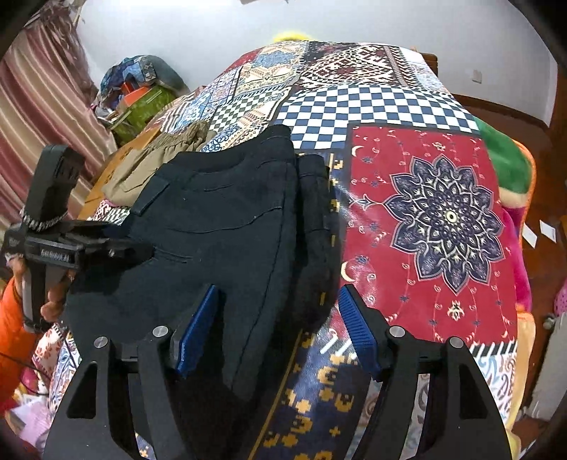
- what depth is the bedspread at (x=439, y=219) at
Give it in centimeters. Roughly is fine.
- Roughly 14 centimeters.
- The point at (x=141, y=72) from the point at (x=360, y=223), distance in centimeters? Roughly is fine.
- Roughly 178 centimeters in a straight line.
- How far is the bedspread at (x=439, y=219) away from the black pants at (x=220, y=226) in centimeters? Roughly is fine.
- 17 centimeters or so.
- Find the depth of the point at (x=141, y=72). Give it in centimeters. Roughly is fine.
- It's 102 centimeters away.
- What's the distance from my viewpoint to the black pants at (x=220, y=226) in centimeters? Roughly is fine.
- Close to 15 centimeters.
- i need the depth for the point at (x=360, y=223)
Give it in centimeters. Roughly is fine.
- The depth is 16 centimeters.
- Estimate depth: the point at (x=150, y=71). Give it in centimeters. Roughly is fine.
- It's roughly 106 centimeters from the lens.
